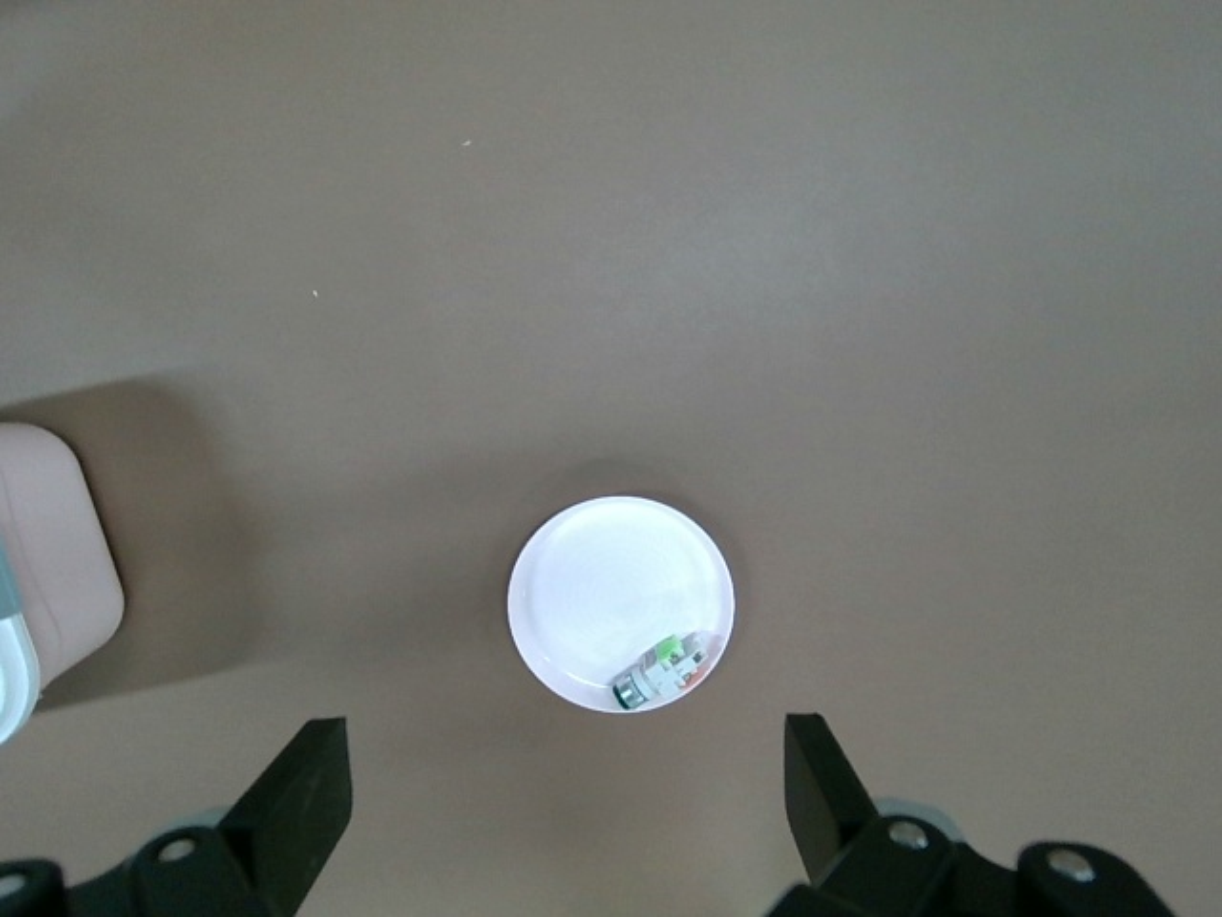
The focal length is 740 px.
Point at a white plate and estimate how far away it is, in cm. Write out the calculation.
Location: (592, 593)
Edges: (518, 649), (717, 549)
Apparent span = √((717 − 518)² + (649 − 549)²) = 223 px
Physical span ≈ 18.3 cm
Distance from the camera = focal length × physical span ÷ apparent span = 740 × 18.3 ÷ 223 = 60.7 cm
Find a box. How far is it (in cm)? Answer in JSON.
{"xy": [54, 545], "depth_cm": 54.4}
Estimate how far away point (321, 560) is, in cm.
61.8
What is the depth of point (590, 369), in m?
0.589
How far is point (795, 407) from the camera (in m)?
0.591
